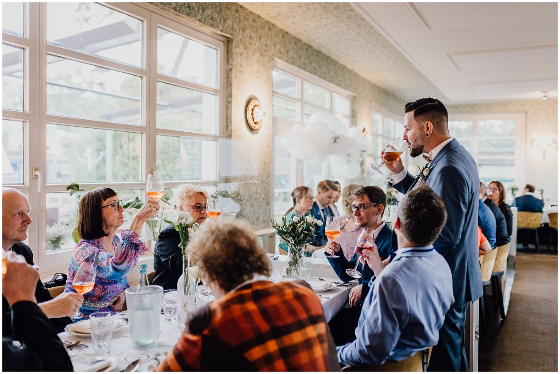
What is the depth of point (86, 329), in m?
1.84
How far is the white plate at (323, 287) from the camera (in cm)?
257.2
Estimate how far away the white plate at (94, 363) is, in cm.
153.9
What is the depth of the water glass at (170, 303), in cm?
202.9
